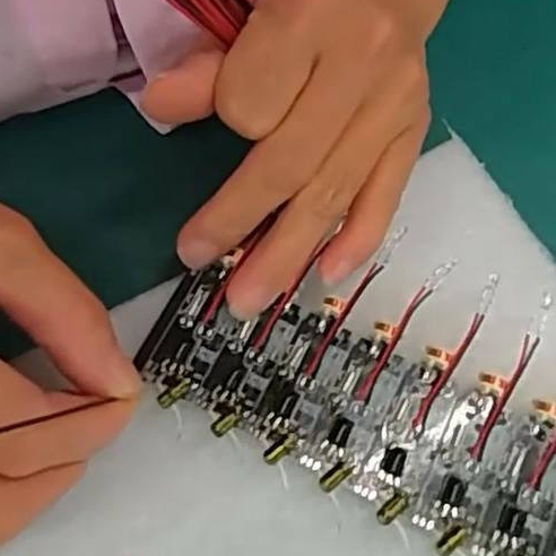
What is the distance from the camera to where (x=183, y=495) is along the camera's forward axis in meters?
0.190

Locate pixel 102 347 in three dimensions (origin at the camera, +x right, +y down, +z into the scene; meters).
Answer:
(-0.042, 0.016, 0.180)

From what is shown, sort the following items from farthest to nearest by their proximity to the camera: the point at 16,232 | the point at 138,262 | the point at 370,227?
the point at 138,262 > the point at 370,227 > the point at 16,232

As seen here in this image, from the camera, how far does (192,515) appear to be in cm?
18.9

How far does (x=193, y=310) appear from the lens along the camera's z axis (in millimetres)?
206

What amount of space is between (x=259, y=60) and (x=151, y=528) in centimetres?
11.8

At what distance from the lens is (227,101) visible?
0.179 meters

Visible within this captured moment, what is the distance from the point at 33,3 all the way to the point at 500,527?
18.3 centimetres

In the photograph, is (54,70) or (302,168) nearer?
(302,168)

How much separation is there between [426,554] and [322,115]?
0.112 meters

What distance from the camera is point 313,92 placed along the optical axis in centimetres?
18.2

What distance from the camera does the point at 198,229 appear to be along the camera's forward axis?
7.79 inches

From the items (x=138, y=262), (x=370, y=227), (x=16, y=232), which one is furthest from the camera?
(x=138, y=262)

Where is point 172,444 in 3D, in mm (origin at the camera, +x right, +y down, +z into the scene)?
(-27, 42, 194)

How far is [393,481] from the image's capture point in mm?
188

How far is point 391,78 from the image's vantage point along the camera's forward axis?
0.615 feet

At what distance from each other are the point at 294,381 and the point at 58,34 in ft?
0.385

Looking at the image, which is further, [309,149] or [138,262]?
[138,262]

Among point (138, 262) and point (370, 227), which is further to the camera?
point (138, 262)

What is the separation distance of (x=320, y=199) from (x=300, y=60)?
36 millimetres

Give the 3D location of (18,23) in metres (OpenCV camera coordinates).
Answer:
(-0.071, -0.070, 0.195)

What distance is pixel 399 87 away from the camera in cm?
18.9

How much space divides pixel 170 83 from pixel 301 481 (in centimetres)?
10.6
